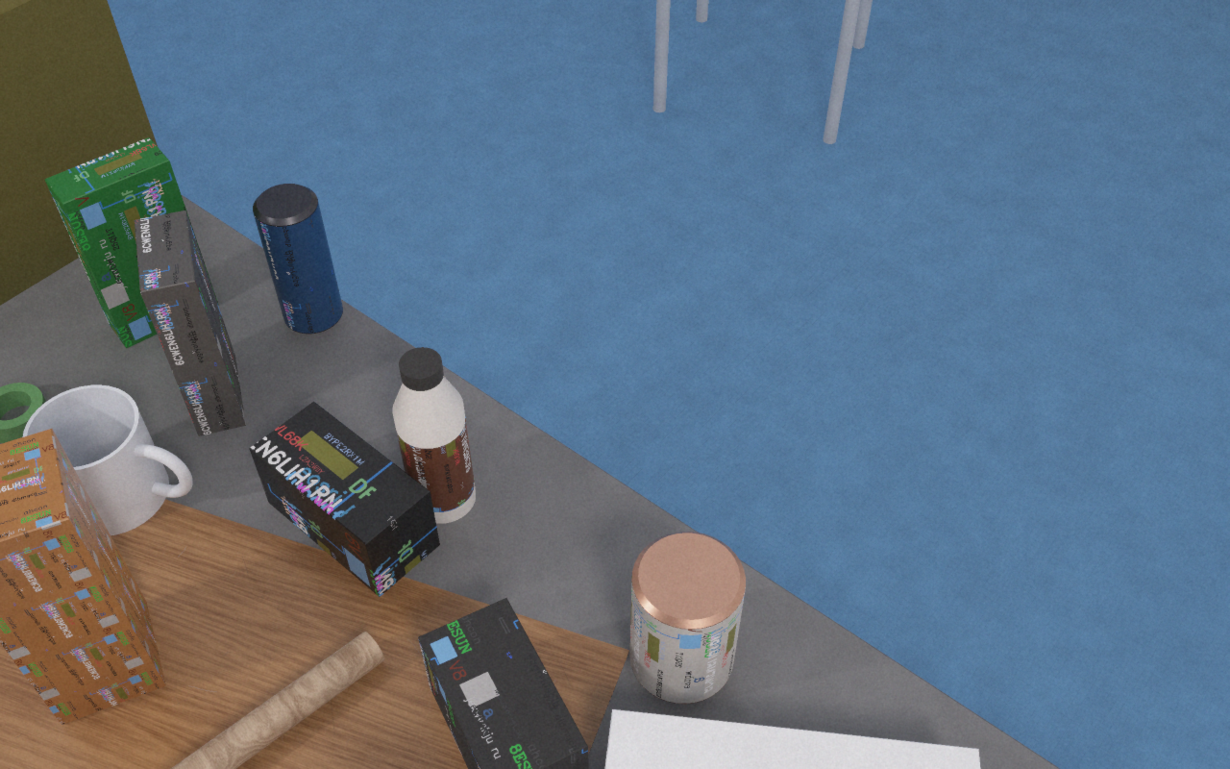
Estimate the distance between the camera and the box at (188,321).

90.3 centimeters.

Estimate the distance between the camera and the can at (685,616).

75.8 centimeters.

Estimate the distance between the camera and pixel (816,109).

266.2 centimeters.

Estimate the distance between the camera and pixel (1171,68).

277.1 centimeters.

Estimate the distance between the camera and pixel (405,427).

85.7 centimeters.

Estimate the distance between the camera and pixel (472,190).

247.1 centimeters.

